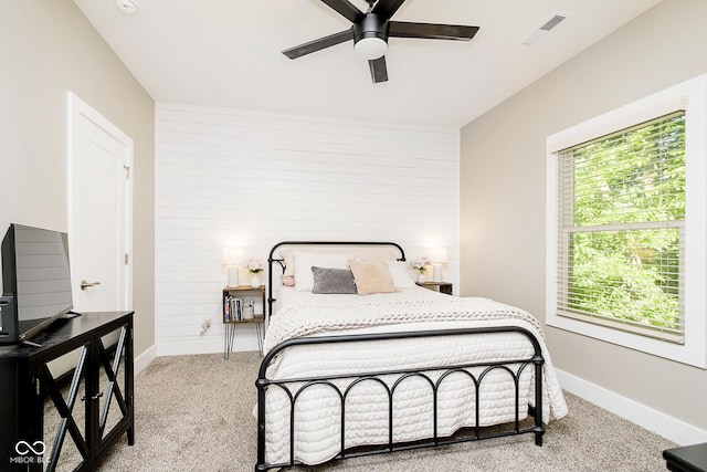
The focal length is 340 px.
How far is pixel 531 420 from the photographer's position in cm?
226

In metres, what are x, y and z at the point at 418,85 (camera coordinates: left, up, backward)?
(-0.62, 1.44, -3.30)

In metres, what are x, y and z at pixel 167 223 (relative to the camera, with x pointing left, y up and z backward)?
(2.01, 0.13, -3.72)

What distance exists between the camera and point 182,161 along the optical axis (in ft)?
12.3

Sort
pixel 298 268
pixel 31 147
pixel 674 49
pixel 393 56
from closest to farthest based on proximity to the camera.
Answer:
pixel 31 147, pixel 674 49, pixel 393 56, pixel 298 268

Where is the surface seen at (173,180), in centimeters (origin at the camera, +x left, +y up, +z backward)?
(195, 60, -373)

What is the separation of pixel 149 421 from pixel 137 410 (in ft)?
0.77

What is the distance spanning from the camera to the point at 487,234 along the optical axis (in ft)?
12.8

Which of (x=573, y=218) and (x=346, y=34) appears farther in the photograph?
(x=573, y=218)

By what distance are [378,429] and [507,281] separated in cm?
234

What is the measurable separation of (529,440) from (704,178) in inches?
71.2

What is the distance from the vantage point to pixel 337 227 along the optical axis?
4148 millimetres

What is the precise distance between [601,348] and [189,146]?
4240 mm

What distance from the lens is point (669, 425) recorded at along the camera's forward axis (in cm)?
210

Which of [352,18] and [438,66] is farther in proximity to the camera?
[438,66]

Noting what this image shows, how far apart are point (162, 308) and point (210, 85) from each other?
2350 millimetres

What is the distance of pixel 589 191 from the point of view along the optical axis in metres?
2.74

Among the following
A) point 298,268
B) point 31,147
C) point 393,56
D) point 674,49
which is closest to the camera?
point 31,147

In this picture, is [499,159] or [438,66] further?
[499,159]

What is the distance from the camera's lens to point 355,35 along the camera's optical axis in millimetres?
2061

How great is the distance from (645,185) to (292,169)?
3215 millimetres

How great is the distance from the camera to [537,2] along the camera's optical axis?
216 centimetres

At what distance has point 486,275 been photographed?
393 cm
